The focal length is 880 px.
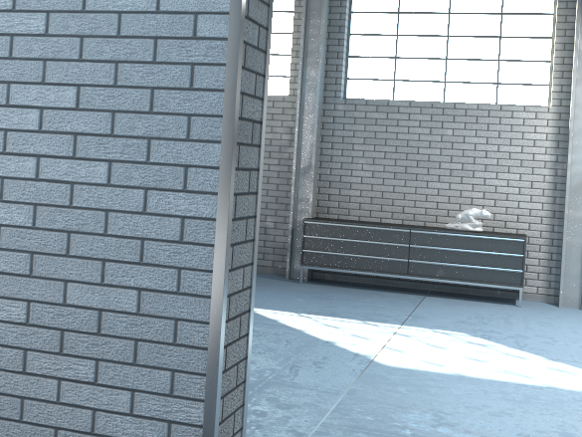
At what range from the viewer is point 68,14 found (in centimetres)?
254

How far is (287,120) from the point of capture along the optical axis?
990 centimetres

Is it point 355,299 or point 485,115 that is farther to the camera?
point 485,115

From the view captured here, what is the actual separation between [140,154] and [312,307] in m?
5.54

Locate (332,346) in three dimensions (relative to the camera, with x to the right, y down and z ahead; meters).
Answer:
(0.29, 0.89, 6.25)

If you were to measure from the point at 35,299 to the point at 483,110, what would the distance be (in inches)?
293

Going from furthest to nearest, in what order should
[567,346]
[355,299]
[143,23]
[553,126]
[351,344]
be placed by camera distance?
[553,126] → [355,299] → [567,346] → [351,344] → [143,23]

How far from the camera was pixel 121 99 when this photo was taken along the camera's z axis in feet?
8.22

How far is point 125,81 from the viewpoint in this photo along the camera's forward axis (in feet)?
8.20

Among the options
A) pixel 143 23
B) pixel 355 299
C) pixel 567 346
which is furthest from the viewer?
pixel 355 299

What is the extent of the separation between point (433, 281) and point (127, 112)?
687 cm

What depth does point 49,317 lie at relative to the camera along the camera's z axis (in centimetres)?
259

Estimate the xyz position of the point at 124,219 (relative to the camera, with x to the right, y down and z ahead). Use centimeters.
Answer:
(-48, 0, 252)

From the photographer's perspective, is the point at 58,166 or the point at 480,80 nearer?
the point at 58,166

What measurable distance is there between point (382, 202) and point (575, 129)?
2109 millimetres

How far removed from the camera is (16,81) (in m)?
2.59

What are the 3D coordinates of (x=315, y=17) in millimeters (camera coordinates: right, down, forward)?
(273, -2197, 9552)

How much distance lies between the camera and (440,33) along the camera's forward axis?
31.6 feet

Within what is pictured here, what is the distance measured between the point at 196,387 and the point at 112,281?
0.38 metres

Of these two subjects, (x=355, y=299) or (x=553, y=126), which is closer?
(x=355, y=299)

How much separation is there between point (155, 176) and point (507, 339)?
16.7 feet

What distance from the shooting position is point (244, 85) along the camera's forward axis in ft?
8.17

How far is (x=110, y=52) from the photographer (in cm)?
251
